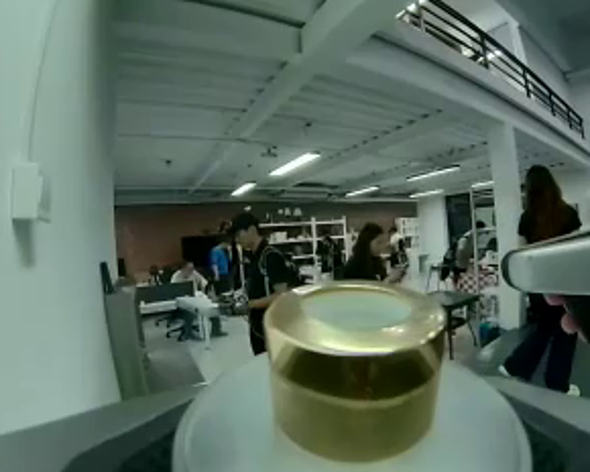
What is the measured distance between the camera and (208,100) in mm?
2727

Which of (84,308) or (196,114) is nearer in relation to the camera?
(84,308)

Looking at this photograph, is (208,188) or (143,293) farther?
(208,188)

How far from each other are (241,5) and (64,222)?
1476 mm

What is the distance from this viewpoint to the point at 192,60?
2.06 m

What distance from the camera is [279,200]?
5.46 m

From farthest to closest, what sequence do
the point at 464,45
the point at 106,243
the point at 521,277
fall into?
the point at 464,45, the point at 106,243, the point at 521,277

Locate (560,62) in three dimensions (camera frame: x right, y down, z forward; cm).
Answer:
(516.0, -359.3, 425.6)

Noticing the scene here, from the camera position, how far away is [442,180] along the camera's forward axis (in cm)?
490.4

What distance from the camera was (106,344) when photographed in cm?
123.6

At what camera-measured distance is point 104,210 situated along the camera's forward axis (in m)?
1.65

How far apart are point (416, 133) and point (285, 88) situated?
1927 mm

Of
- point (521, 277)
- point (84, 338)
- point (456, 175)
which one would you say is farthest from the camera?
point (456, 175)

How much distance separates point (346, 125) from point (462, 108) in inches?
55.68

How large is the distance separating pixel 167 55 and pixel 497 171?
312.0 centimetres

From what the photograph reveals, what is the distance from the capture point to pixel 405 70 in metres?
1.94

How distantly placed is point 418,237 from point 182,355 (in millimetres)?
4648

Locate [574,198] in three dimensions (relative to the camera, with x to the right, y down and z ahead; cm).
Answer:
(566.8, -80.9, 469.8)

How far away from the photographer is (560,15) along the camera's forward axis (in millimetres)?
3463

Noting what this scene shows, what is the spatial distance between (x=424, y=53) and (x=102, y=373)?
2.65 m

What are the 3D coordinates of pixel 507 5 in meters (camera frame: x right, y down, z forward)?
(3.048, -3.558, 3.276)

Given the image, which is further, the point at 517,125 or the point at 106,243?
the point at 517,125

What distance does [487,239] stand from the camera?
3.14 m
